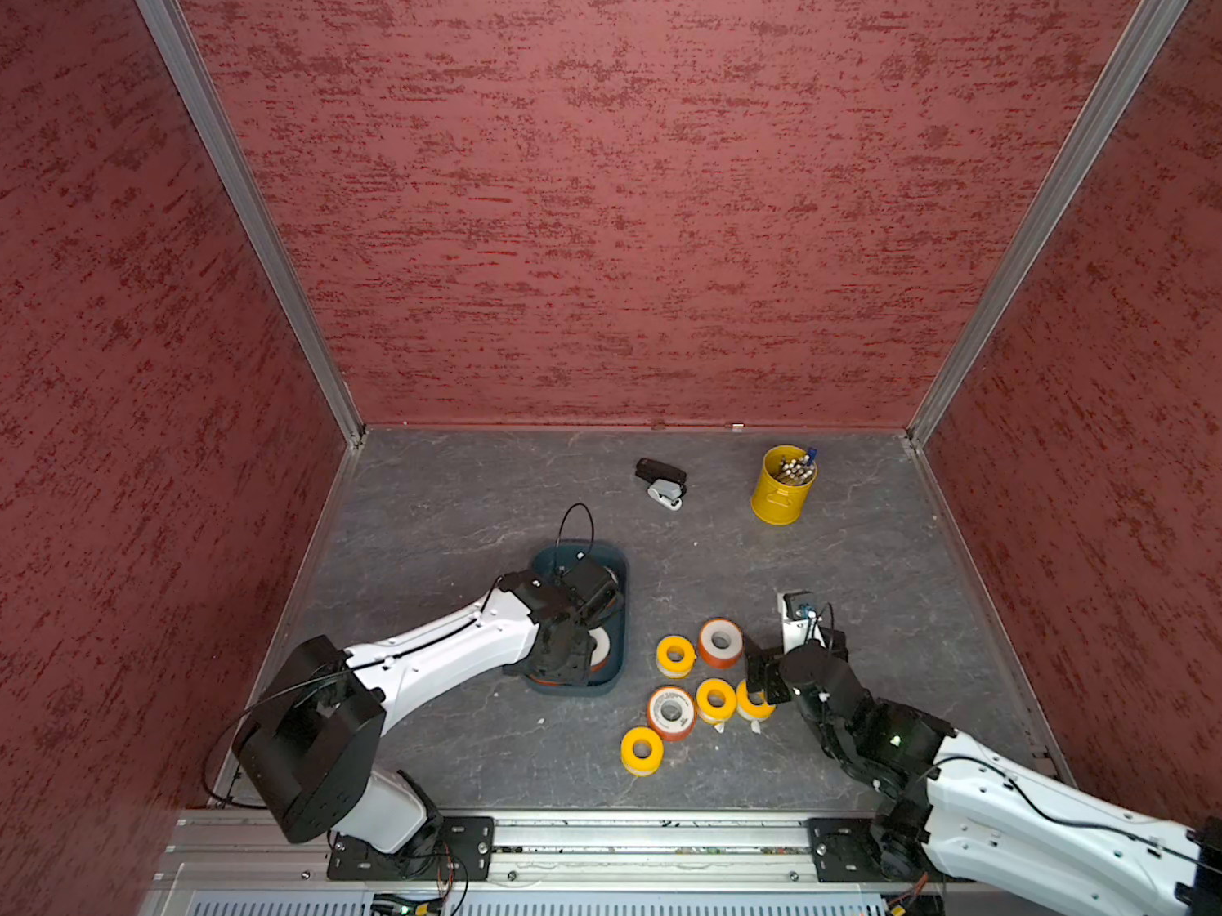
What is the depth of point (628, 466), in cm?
117.5
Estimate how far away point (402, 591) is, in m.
0.997
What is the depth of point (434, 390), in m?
1.201
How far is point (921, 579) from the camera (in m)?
1.017
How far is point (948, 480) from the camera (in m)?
1.189
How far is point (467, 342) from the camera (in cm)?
110.1
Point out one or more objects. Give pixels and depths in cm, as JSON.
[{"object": "aluminium front rail", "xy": [553, 855], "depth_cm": 76.6}, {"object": "yellow pen cup", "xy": [788, 473], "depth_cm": 94.2}, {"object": "black white stapler", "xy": [666, 487], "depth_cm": 110.2}]
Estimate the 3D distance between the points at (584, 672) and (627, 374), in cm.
61.4
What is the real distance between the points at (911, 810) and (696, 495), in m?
0.606
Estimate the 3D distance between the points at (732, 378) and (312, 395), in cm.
80.5
